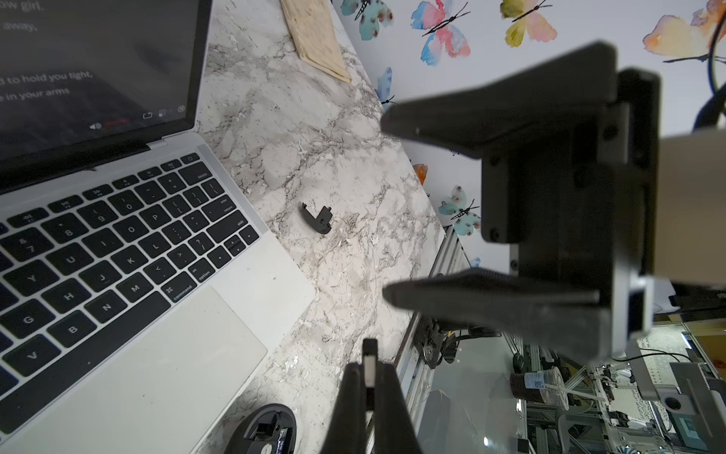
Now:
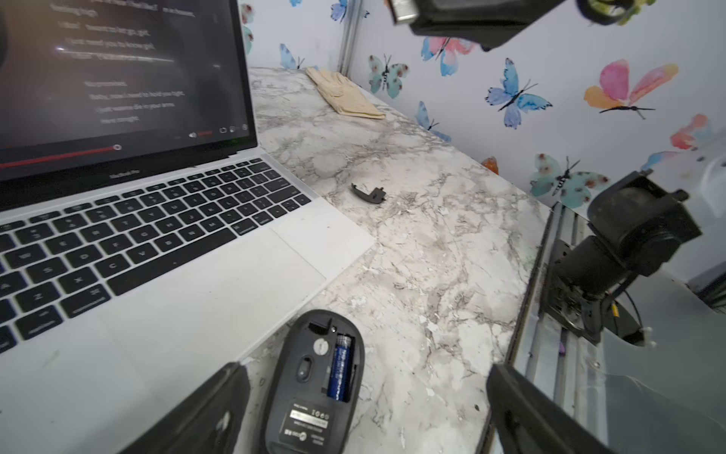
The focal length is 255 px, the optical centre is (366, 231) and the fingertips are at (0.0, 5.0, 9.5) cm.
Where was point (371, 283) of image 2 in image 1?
[304, 339]
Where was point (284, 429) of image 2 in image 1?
out of view
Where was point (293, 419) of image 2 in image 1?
out of view
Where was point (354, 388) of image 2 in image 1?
out of view
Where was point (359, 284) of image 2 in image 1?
[294, 342]
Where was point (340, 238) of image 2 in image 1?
[284, 295]
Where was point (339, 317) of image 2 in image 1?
[282, 414]
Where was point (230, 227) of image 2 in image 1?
[160, 290]
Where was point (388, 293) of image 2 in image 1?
[316, 348]
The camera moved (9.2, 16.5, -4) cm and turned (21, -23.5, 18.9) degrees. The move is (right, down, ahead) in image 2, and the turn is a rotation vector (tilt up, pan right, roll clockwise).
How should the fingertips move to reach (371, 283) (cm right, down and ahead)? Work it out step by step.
Same point in image 1: (304, 339)
Lens distortion: small
Without the rotation = (304, 339) rotated by (-21, 23.5, -18.9) degrees = (477, 480)
Parallax in y = 480 - 283 = 197 px
Pixels from centre = 480 - 231 = 249 px
Depth = (focal length × move down - pixels from centre × move ahead) / parallax = (255 × 16.5 - 249 × (-4)) / 197 = (4207.5 - (-996)) / 197 = 5203.5 / 197 = 26.4 cm
Right of the camera ≈ 0.5 cm
Down from the camera ≈ 5.1 cm
Offset = (right, down, depth) - fingertips = (0.5, 5.1, 26.4) - (0.0, 5.0, 9.5) = (0.5, 0.1, 16.9) cm
Is that point where the fingertips would close? no
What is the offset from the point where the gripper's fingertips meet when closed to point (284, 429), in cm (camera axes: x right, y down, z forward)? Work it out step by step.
Same point in image 1: out of view, so can't triangulate
Estimated depth ≈ 14.4 cm
Right of the camera ≈ -4.6 cm
Down from the camera ≈ 10.5 cm
Offset = (right, down, depth) - fingertips = (-4.6, 10.5, 14.4) - (0.0, 5.0, 9.5) = (-4.6, 5.5, 4.9) cm
Is that point where the fingertips would close? no
